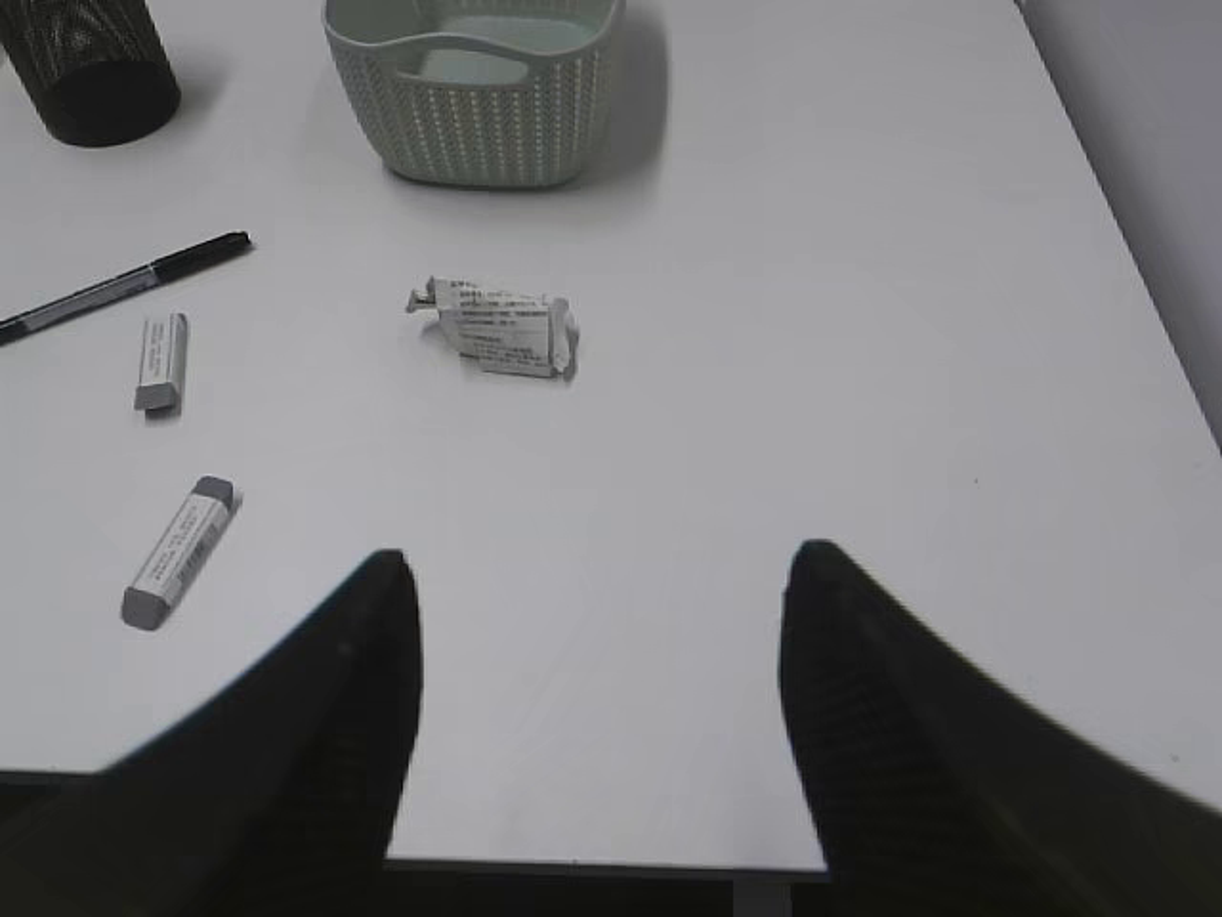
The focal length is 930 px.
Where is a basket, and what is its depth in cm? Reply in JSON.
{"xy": [474, 86], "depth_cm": 46.4}
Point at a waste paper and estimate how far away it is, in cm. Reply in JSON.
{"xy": [499, 325], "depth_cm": 42.6}
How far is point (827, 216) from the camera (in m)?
0.520
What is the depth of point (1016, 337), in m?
0.467
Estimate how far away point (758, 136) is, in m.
0.564
